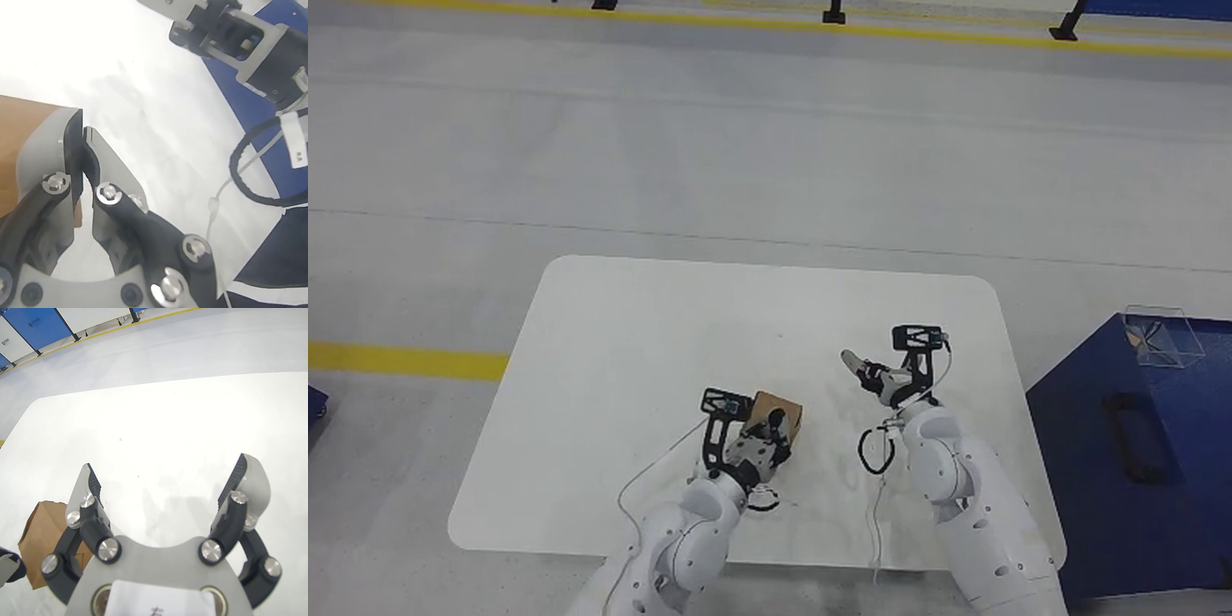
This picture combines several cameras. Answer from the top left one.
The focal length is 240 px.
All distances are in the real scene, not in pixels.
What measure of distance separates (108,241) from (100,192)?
19 millimetres

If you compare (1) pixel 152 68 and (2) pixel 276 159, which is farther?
(2) pixel 276 159

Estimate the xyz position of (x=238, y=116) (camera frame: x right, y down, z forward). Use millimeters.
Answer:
(177, -82, 564)

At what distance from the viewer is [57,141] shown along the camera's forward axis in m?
0.102

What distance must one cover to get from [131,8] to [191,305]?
1.673 feet

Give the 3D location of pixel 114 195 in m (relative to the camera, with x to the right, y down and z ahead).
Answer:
(-0.015, 0.016, 0.090)

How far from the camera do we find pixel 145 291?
2.59 inches

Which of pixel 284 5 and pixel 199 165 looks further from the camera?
pixel 284 5

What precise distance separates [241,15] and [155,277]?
7.87 inches

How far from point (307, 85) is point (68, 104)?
8.69 inches

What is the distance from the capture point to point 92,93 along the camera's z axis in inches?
11.77

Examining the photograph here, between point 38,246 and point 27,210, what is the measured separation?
13 mm

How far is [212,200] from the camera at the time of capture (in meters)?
0.387

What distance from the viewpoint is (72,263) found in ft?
0.687

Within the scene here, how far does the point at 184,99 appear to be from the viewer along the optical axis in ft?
1.459

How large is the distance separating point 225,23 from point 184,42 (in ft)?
0.107

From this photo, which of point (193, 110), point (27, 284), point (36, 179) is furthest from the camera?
point (193, 110)

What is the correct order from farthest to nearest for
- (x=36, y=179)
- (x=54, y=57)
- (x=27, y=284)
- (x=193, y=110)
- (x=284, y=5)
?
(x=284, y=5), (x=193, y=110), (x=54, y=57), (x=36, y=179), (x=27, y=284)

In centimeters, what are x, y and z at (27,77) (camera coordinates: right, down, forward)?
(-14.1, -8.7, 23.9)

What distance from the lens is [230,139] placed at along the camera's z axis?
50.0 centimetres

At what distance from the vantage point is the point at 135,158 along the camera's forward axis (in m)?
0.311

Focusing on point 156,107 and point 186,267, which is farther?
point 156,107

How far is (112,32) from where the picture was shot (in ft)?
1.253
